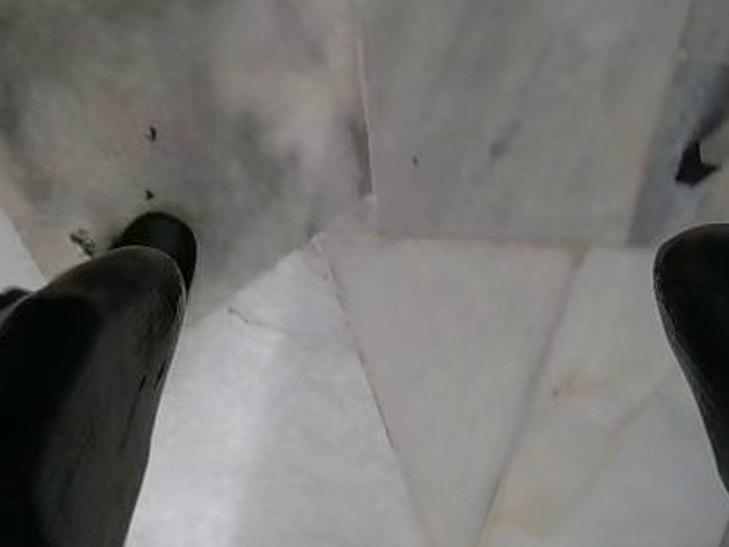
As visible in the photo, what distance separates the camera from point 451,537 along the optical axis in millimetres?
712

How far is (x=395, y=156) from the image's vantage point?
637 mm

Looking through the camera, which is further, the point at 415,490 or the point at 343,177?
the point at 415,490

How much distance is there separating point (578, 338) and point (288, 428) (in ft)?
0.927

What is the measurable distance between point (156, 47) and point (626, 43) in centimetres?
39.8

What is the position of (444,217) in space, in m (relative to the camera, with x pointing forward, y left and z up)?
(0.651, -0.070, 0.050)

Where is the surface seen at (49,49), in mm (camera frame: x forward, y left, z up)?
(583, 258, 184)

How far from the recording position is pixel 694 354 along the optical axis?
0.093 meters

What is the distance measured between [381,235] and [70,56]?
0.300 meters

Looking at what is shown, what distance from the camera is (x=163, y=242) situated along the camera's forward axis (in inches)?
23.40

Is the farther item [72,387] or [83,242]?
[83,242]

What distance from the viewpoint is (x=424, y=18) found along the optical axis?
0.616 meters

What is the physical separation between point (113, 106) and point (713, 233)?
578 millimetres

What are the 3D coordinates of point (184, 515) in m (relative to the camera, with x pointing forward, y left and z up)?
(0.682, 0.174, -0.234)

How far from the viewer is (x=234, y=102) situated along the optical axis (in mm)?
611

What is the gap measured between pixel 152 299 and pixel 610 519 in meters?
0.735

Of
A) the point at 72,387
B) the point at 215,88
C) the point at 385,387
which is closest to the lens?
the point at 72,387

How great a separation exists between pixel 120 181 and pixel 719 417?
588 mm

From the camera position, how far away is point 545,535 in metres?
0.723

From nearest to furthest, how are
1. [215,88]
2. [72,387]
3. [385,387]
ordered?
[72,387]
[215,88]
[385,387]

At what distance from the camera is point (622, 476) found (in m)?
0.719

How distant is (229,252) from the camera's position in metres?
0.638

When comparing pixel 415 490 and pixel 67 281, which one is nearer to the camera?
pixel 67 281
